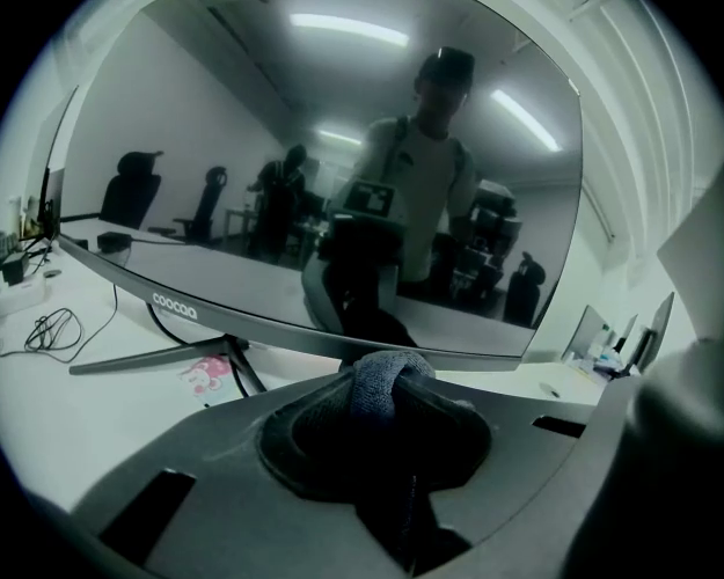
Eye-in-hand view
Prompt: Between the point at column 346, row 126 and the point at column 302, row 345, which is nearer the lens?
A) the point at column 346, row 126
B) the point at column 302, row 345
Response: A

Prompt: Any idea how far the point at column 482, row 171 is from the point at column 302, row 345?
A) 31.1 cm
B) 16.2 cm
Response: B

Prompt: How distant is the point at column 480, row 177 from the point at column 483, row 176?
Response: 0.3 cm

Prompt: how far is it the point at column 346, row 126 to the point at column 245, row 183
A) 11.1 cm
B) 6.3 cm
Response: B

